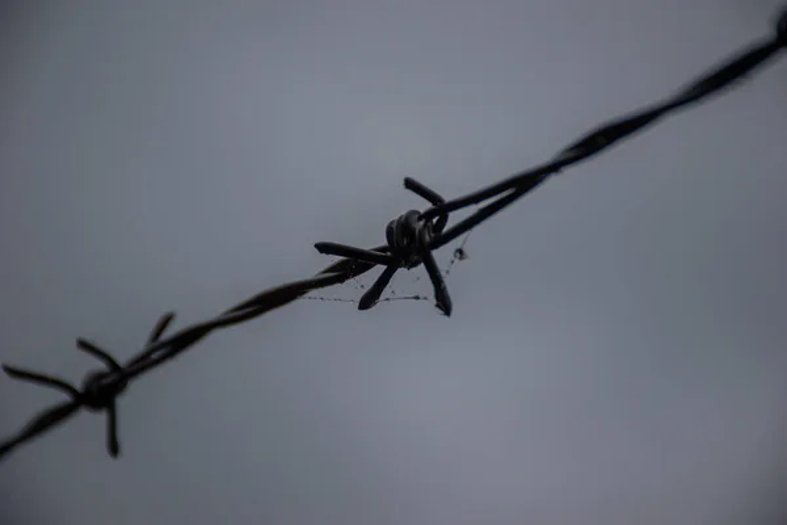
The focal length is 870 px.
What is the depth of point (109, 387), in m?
0.174
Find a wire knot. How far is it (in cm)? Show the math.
Pixel: (403, 250)
Edges: (358, 301), (445, 201)
Size in pixels = √((445 − 358)² + (301 − 201)²) = 133 px
True size ≈ 2.6 cm
Depth = focal length × true size ÷ size in pixels = 870 × 2.6 ÷ 133 = 17.0 cm
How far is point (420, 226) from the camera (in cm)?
17.0
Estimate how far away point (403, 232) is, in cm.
17.1
